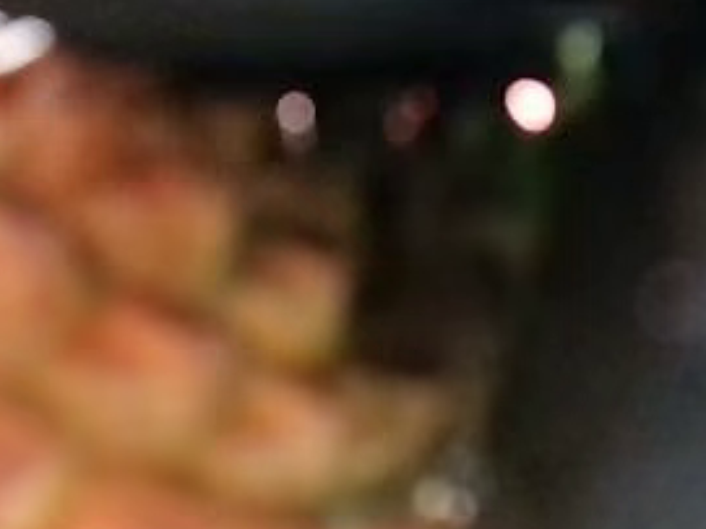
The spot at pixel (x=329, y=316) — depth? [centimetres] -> 7.8 centimetres
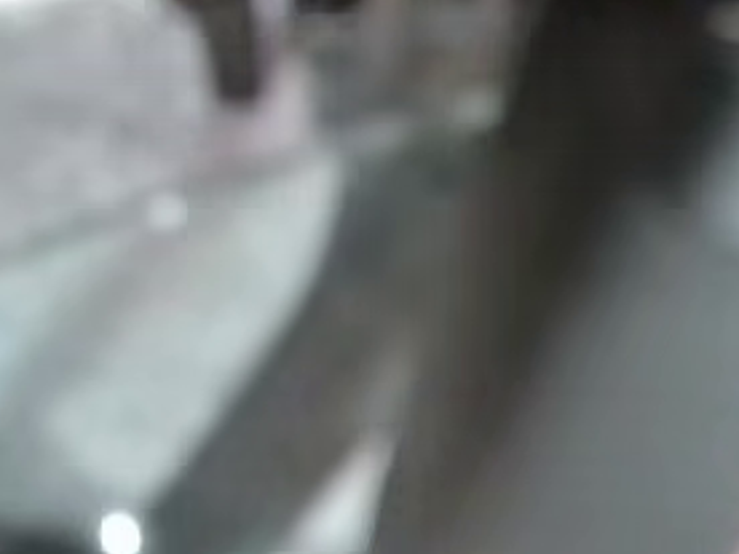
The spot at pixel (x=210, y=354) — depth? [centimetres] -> 32.0 centimetres
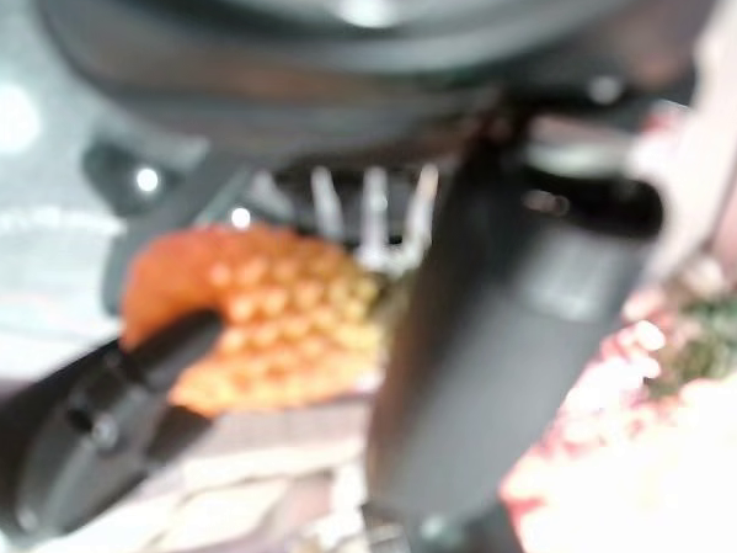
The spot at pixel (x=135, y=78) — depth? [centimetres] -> 4.8 centimetres
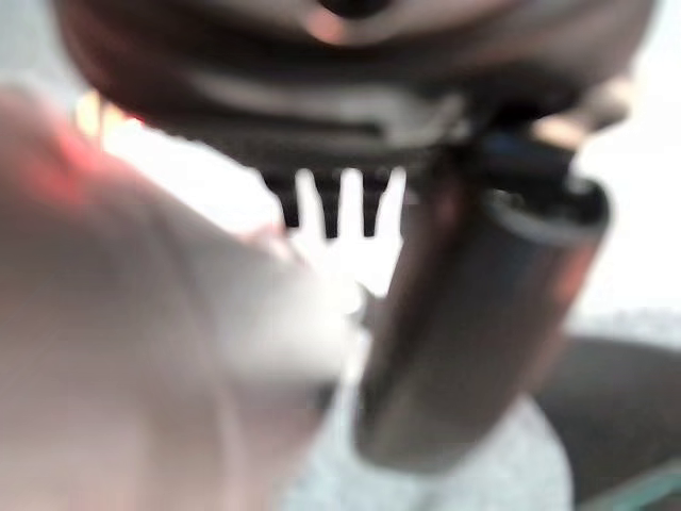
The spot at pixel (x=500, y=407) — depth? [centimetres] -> 7.1 centimetres
